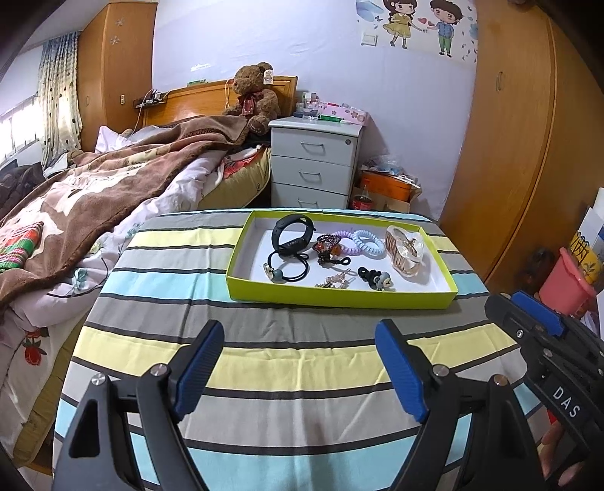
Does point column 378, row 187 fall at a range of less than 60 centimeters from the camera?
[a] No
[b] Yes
a
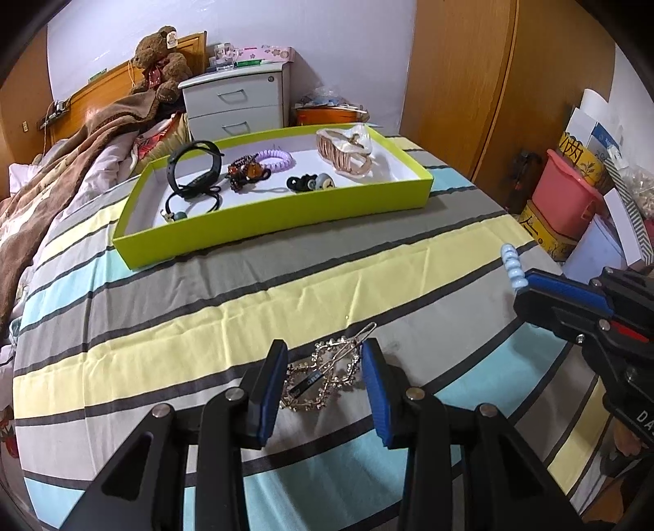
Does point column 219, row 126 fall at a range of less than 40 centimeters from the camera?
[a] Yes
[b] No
b
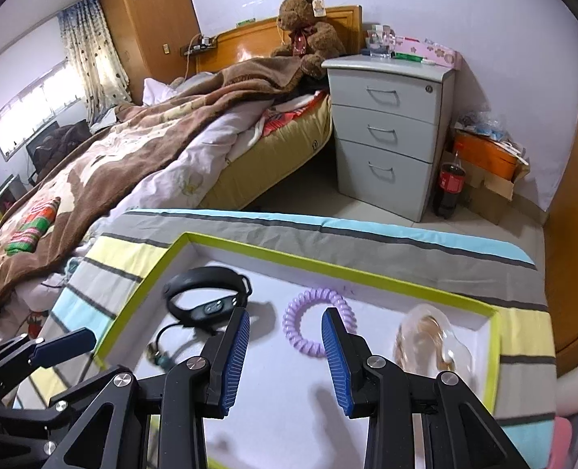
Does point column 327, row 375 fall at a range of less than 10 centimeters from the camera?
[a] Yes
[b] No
b
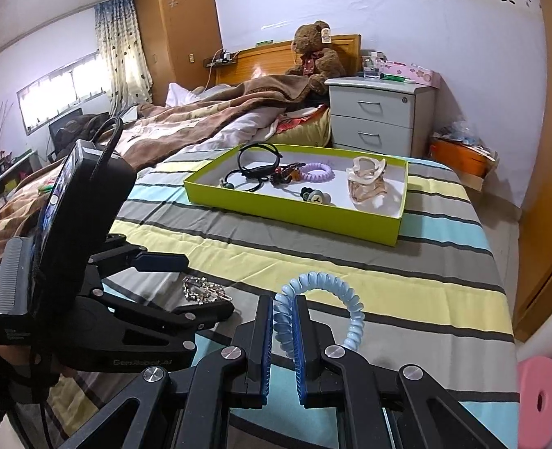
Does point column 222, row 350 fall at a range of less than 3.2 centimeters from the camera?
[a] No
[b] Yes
a
